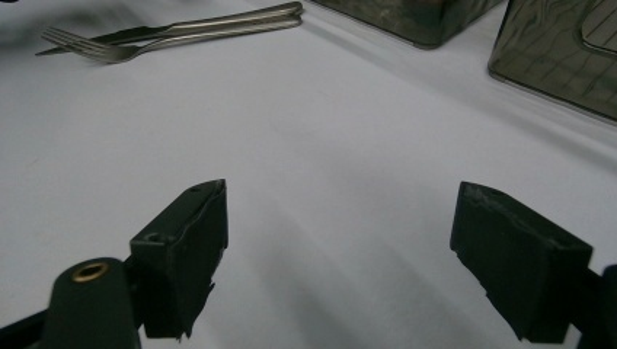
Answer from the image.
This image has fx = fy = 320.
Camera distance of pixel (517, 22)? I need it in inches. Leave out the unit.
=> 6.1
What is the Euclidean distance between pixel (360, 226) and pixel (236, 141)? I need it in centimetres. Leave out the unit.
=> 8.5
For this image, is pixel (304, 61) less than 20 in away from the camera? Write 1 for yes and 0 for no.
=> 1
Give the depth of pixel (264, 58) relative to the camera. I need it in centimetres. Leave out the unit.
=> 22.3
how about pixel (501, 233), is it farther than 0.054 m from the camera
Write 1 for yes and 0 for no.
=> 1
